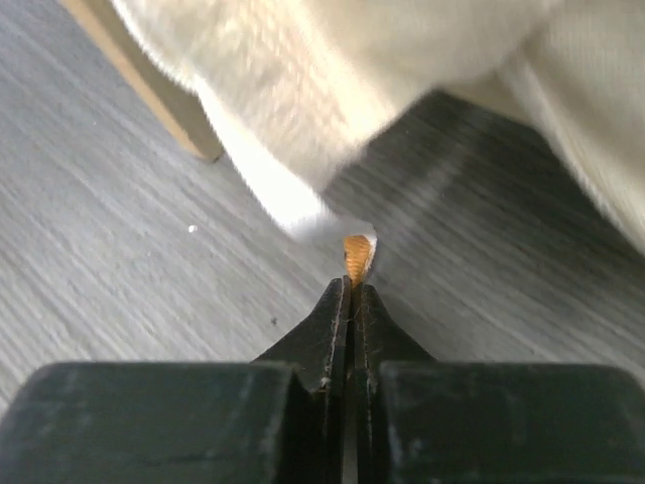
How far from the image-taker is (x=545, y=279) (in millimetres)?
145

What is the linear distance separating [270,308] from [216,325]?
2.0cm

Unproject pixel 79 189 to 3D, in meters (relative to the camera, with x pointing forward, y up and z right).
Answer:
(0.191, 0.022, -0.101)

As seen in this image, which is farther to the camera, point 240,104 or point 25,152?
point 25,152

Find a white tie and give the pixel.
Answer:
(283, 202)

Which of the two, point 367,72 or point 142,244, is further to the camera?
point 142,244

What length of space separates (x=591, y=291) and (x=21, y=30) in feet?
0.942

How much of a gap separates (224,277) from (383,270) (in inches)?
2.33

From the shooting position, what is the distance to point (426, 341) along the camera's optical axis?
0.474 feet

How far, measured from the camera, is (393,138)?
0.573ft

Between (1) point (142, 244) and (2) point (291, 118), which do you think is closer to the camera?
(2) point (291, 118)

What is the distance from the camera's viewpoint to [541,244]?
0.490 ft

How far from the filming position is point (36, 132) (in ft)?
0.676

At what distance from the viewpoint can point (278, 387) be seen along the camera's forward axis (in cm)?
3.8

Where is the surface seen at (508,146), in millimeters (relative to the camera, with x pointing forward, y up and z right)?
(165, 37, 73)

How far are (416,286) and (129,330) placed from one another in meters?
0.105

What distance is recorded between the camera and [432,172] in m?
0.166

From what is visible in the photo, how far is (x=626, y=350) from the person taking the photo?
0.132 meters
